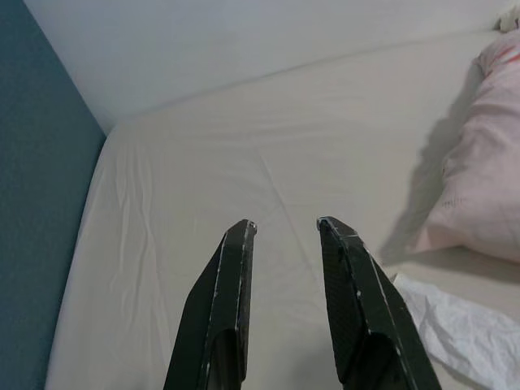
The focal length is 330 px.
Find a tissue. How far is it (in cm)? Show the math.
Position in the image: (456, 329)
Endpoints: (442, 364), (468, 301)
Apparent size = sqrt((468 - 442)**2 + (364 - 301)**2) = 68 px
Actual size ~ 8.1 cm
Depth = focal length * actual size / apparent size = 330 * 8.1 / 68 = 39.3 cm
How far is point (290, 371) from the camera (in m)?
0.397
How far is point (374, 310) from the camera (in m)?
0.070
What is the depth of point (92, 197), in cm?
69.7
